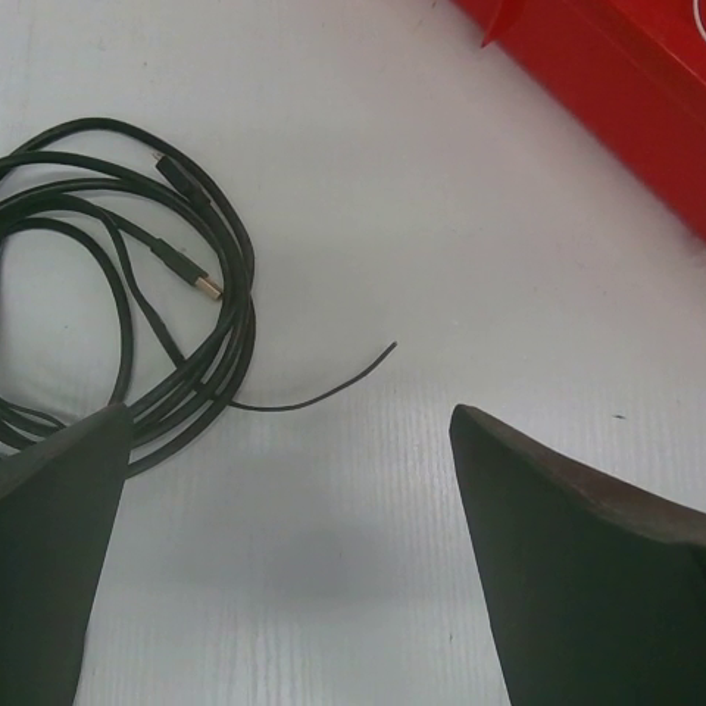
Operator: How long is a straight line from the fingertips to the red tray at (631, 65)? Roughly is fine. Write numbers in words.
Robot: eight inches
